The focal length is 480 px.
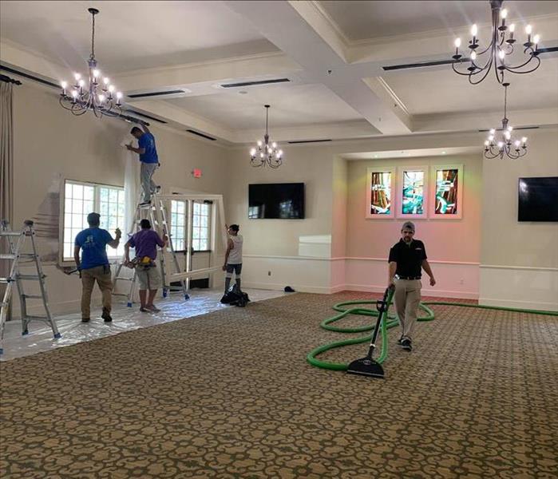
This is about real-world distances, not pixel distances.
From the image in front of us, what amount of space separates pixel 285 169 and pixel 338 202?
5.09ft

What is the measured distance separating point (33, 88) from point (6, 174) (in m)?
1.45

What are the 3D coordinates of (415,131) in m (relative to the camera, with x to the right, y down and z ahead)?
(2.93, -2.32, 10.27)

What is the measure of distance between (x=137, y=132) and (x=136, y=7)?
11.3ft

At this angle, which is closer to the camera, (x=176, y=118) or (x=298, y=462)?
(x=298, y=462)

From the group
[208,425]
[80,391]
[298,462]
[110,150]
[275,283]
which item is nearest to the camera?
[298,462]

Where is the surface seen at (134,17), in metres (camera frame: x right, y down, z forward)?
(-1.67, -2.55, 5.52)

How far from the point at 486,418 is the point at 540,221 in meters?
7.17

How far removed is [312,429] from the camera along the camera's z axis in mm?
3395

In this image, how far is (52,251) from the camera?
7.71 metres

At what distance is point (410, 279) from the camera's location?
565cm

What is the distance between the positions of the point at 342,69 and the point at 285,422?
189 inches

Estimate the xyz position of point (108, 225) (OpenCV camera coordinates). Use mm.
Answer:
(-3174, -260, 8898)

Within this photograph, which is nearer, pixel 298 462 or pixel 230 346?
pixel 298 462

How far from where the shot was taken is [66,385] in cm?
420

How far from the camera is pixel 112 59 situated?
22.9 ft

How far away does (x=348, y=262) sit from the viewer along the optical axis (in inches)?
485

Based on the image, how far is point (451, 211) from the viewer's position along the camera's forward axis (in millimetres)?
11305

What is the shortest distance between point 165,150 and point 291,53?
5014mm

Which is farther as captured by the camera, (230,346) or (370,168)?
(370,168)

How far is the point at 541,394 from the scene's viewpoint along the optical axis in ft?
13.9

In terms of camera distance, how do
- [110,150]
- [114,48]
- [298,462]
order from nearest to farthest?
[298,462], [114,48], [110,150]

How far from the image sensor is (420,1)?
5.03m
